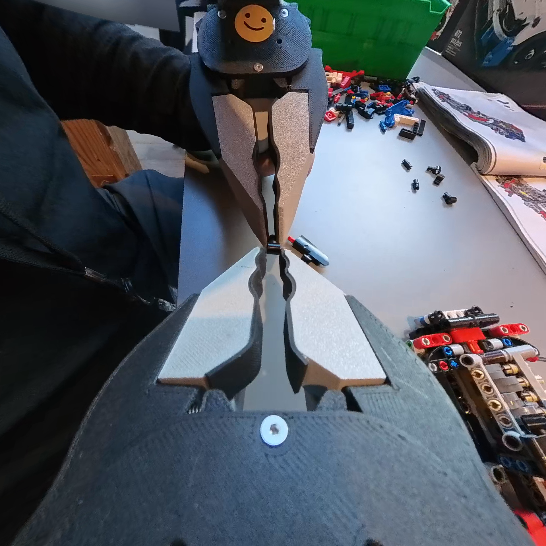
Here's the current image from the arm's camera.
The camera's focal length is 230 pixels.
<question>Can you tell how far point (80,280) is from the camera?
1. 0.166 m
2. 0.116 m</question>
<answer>1</answer>
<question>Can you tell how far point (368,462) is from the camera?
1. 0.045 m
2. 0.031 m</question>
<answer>1</answer>
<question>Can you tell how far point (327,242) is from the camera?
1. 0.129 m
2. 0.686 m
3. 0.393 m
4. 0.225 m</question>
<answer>4</answer>
